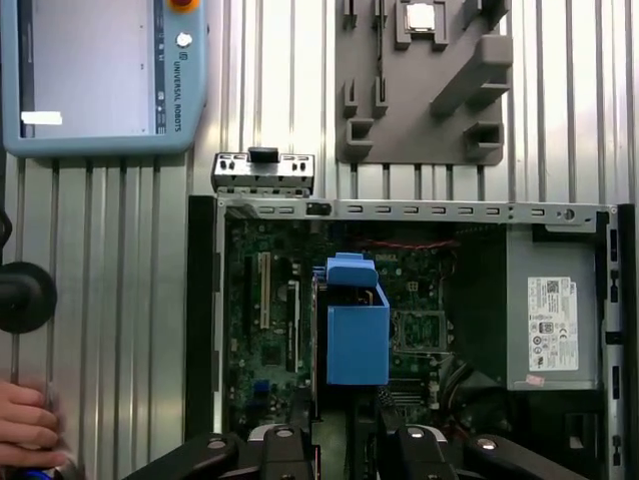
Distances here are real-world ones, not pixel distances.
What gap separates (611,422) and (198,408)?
329mm

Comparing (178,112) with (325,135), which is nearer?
(178,112)

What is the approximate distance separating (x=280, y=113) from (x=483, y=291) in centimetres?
30.7

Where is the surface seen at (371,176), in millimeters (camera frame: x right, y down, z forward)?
(63, -77, 485)

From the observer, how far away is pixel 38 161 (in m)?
0.468

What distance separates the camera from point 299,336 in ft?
1.445

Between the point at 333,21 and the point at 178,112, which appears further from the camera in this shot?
the point at 333,21

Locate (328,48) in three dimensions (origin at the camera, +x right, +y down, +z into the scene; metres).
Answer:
(0.011, -0.237, 0.491)

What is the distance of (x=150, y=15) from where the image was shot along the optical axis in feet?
1.476

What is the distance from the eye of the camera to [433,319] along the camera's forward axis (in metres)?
0.461

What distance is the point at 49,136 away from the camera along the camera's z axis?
1.458ft

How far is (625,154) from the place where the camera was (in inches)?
19.77

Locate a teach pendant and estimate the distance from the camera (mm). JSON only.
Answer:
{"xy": [100, 75], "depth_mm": 451}

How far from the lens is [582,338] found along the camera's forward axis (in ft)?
1.071

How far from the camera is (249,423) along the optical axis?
17.34 inches

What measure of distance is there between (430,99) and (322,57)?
0.471 feet

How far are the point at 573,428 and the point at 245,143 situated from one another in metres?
0.437

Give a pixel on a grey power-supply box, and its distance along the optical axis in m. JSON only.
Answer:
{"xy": [551, 320], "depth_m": 0.327}

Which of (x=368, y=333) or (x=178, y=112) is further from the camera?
(x=178, y=112)

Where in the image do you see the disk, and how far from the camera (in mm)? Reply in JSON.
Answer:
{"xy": [357, 334], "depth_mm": 129}
